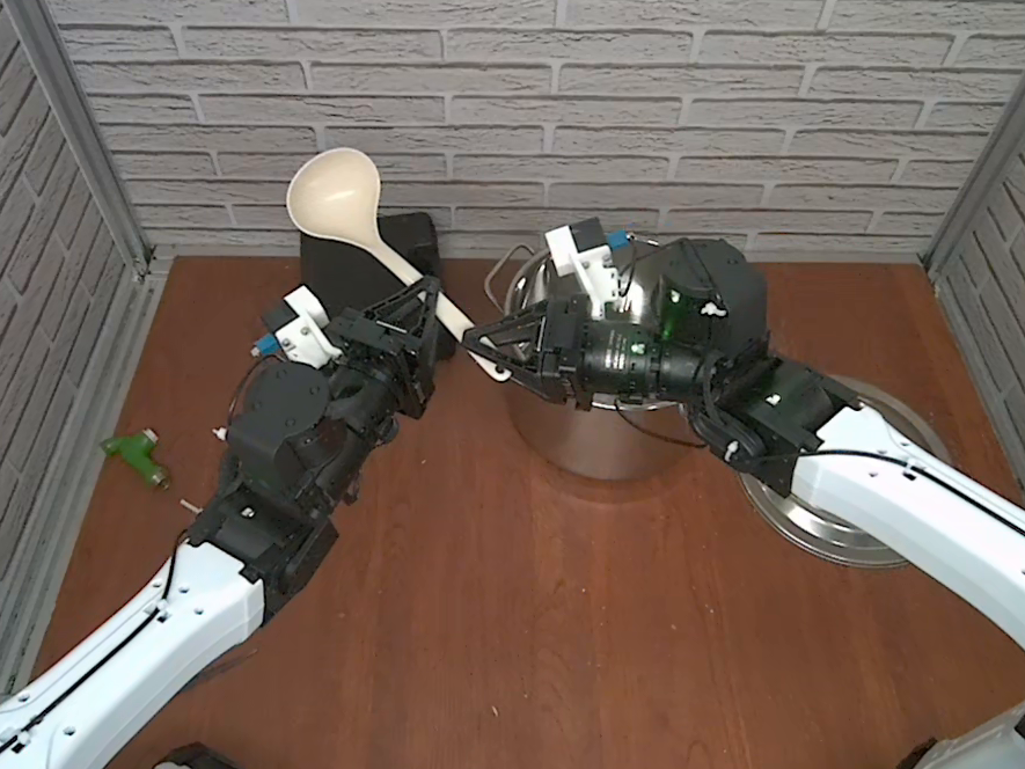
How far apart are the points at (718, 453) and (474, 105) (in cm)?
65.8
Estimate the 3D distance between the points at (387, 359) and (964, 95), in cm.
86.3
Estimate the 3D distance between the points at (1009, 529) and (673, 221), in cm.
80.5
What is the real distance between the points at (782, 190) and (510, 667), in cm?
74.7
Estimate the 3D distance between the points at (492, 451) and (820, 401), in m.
0.513
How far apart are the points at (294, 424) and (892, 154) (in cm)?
94.9
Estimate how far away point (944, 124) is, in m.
1.097
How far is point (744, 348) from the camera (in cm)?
57.3
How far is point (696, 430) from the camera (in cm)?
57.8
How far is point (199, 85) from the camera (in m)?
1.054
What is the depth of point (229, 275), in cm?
121.8
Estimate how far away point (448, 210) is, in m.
1.208
